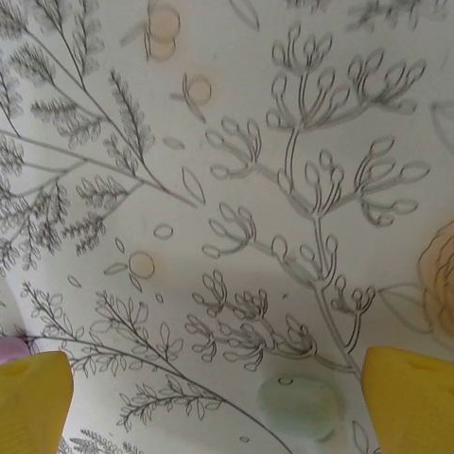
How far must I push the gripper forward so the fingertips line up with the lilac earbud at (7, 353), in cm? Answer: 2.9 cm more.
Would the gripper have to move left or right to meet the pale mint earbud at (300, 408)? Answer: From what I can see, right.
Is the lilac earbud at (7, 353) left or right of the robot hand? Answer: I'm going with left.
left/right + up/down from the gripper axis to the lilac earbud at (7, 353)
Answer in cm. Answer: Move the gripper 7.4 cm to the left and 2.3 cm down.
